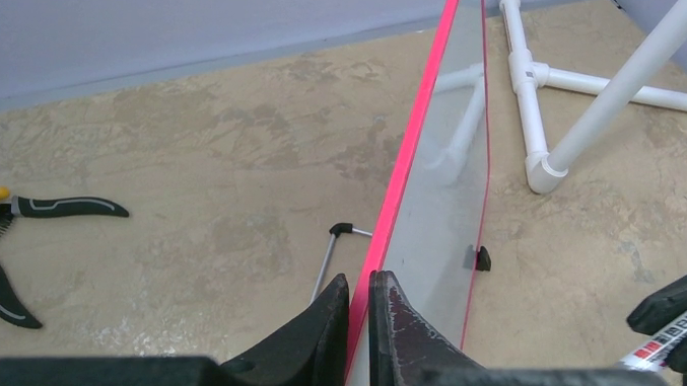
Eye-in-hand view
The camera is 415 mm above the table.
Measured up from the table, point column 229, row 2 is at 60 mm.
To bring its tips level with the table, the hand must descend 276 mm.
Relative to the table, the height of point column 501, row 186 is 0 mm.
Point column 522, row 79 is 29 mm above the table.
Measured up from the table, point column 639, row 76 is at 194 mm.
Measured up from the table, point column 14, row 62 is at 24 mm.
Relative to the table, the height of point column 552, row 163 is 55 mm.
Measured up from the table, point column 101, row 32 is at 44 mm.
